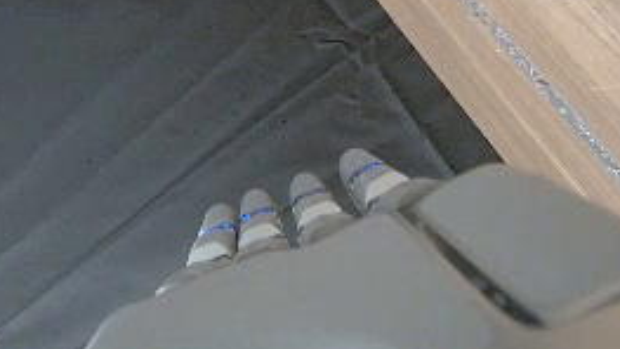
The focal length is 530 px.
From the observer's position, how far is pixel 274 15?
69.1 cm

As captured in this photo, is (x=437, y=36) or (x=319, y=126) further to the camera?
(x=319, y=126)

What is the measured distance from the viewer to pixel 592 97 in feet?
1.046

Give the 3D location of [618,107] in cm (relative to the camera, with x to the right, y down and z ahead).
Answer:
(15.8, -3.4, 29.8)

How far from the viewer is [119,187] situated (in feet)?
2.337

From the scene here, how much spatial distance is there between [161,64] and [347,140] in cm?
27.7

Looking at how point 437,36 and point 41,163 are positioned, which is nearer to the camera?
point 437,36

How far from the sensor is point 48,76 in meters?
0.743

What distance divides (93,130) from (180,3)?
210 millimetres

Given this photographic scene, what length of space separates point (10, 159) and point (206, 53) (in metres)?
0.339

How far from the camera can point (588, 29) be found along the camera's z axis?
0.270 metres

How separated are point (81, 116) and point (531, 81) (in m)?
0.595

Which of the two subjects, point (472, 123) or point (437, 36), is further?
point (472, 123)

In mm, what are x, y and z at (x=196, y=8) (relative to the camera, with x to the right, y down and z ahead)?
(-161, -215, 710)

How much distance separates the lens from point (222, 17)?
70.3 cm

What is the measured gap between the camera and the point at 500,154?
0.623 metres

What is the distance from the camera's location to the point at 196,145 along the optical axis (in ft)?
2.292

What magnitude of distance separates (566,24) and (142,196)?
0.564 meters

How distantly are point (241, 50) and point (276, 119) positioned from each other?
3.95 inches

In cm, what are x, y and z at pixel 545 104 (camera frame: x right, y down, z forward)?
(16.1, -4.7, 39.3)

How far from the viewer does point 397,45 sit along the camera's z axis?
2.176 ft
